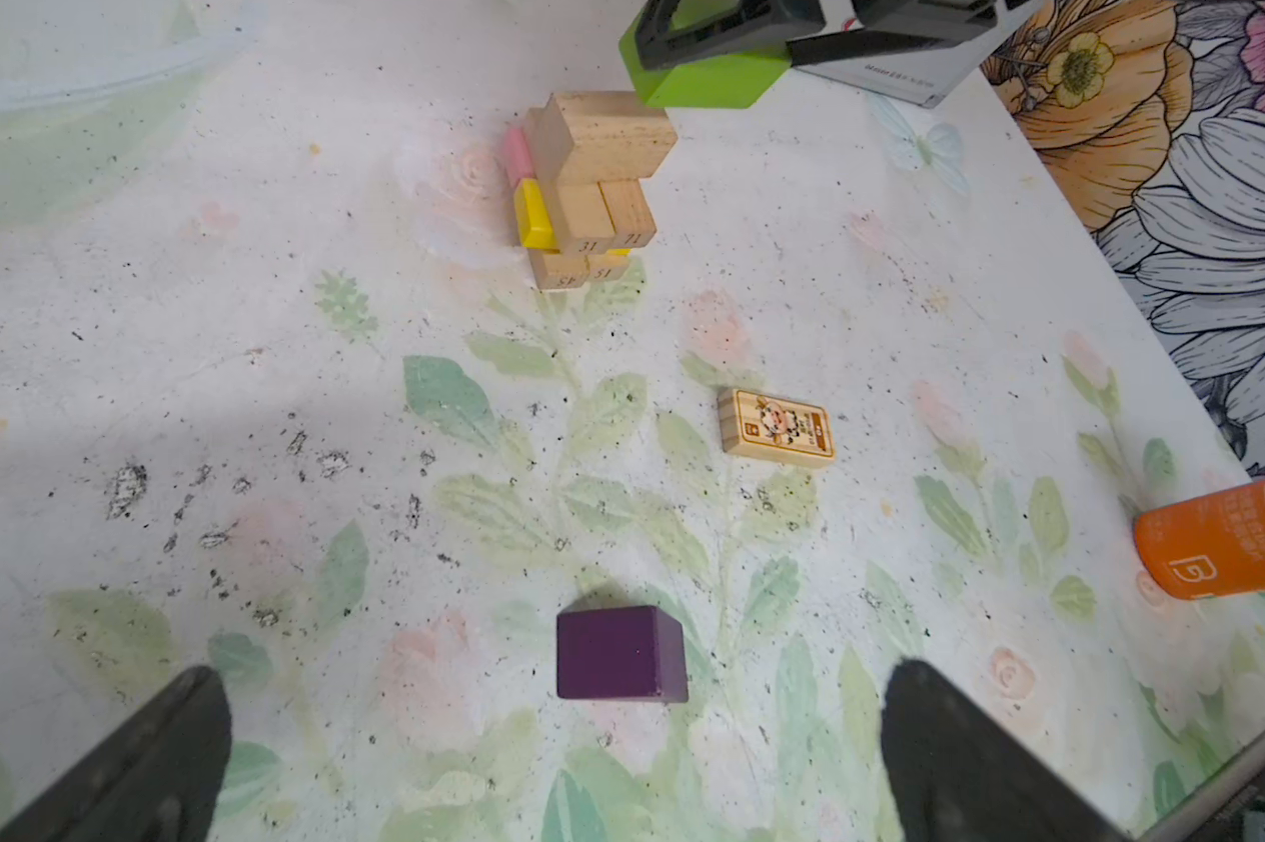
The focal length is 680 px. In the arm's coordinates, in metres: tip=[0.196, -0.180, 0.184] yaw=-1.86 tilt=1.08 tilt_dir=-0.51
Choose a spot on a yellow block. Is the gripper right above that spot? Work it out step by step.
Yellow block: at (534, 222)
Where the gripper would land: (365, 758)
Error right in the picture: about 0.047 m
Error up in the picture: about 0.208 m
Picture right, in the arm's axes = (cos(yaw), sin(yaw)) = (cos(-1.86), sin(-1.86)) = (-0.285, -0.958)
Picture up, in the arm's axes = (-sin(yaw), cos(yaw)) = (0.958, -0.285)
Move = error right * picture right + error up * picture up = 0.047 * (-0.285, -0.958) + 0.208 * (0.958, -0.285) = (0.186, -0.104) m
Target = tip + move = (0.196, -0.180) + (0.186, -0.104) = (0.382, -0.284) m
Distance to move = sqrt(0.186^2 + (-0.104)^2) = 0.213 m
Lined up (within 0.02 m)? 0.213 >= 0.02, so no
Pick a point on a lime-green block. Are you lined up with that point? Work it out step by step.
Lime-green block: at (728, 80)
Where the gripper would land: (365, 758)
Error right in the picture: about 0.093 m
Error up in the picture: about 0.213 m
Picture right, in the arm's axes = (cos(yaw), sin(yaw)) = (cos(-1.86), sin(-1.86)) = (-0.285, -0.958)
Picture up, in the arm's axes = (-sin(yaw), cos(yaw)) = (0.958, -0.285)
Move = error right * picture right + error up * picture up = 0.093 * (-0.285, -0.958) + 0.213 * (0.958, -0.285) = (0.178, -0.150) m
Target = tip + move = (0.196, -0.180) + (0.178, -0.150) = (0.374, -0.330) m
Distance to move = sqrt(0.178^2 + (-0.150)^2) = 0.233 m
Lined up (within 0.02 m)? 0.233 >= 0.02, so no
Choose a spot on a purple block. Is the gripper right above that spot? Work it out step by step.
Purple block: at (620, 647)
Where the gripper would land: (365, 758)
Error right in the picture: about 0.088 m
Error up in the picture: about 0.034 m
Picture right, in the arm's axes = (cos(yaw), sin(yaw)) = (cos(-1.86), sin(-1.86)) = (-0.285, -0.958)
Picture up, in the arm's axes = (-sin(yaw), cos(yaw)) = (0.958, -0.285)
Move = error right * picture right + error up * picture up = 0.088 * (-0.285, -0.958) + 0.034 * (0.958, -0.285) = (0.007, -0.094) m
Target = tip + move = (0.196, -0.180) + (0.007, -0.094) = (0.203, -0.274) m
Distance to move = sqrt(0.007^2 + (-0.094)^2) = 0.094 m
Lined up (within 0.02 m)? 0.094 >= 0.02, so no
